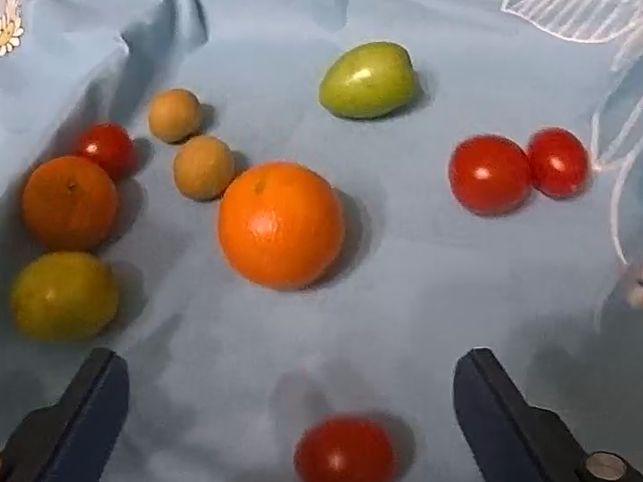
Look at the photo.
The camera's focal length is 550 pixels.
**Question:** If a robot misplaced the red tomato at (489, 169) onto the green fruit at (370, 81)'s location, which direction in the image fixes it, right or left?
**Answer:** right

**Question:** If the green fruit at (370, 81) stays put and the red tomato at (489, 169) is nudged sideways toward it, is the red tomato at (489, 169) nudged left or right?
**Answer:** left

